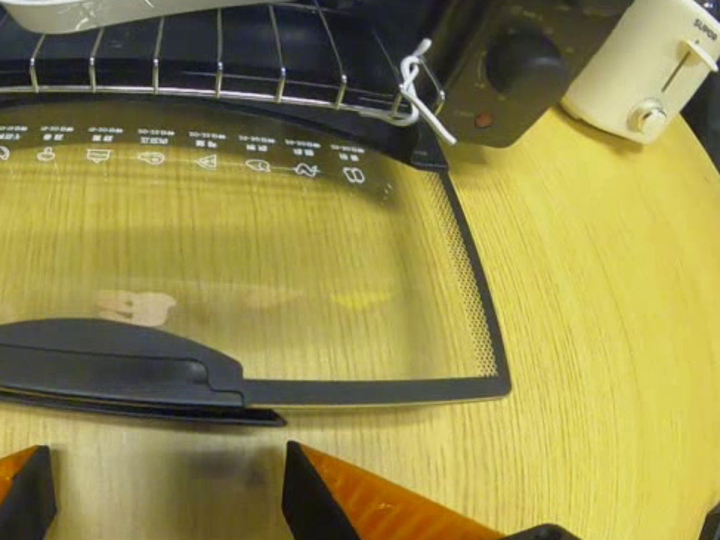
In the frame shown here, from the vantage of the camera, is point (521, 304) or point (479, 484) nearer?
point (479, 484)

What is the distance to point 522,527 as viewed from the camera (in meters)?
0.164

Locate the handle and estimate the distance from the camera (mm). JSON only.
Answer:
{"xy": [95, 367], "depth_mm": 114}

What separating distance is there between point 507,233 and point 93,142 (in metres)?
0.199

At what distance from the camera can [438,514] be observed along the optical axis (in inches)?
4.24

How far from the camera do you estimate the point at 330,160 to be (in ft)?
0.686

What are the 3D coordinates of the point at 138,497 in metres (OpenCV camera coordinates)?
(-0.062, 0.084, 0.122)

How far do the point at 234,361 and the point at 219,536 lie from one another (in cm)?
6.9

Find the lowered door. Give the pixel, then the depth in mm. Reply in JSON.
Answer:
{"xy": [133, 240], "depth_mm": 153}

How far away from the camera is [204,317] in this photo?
0.150m

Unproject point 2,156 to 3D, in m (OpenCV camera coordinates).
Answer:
(-0.141, -0.055, 0.148)

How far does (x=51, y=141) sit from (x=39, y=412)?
0.417 ft

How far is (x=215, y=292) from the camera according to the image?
0.512 ft

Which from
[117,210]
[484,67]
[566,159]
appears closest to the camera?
[117,210]

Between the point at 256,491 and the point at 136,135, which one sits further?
the point at 136,135

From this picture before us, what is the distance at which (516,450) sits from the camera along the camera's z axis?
178 millimetres

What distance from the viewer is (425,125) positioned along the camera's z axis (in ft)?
0.684

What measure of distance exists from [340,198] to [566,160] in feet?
0.651

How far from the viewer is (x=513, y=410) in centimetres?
18.6
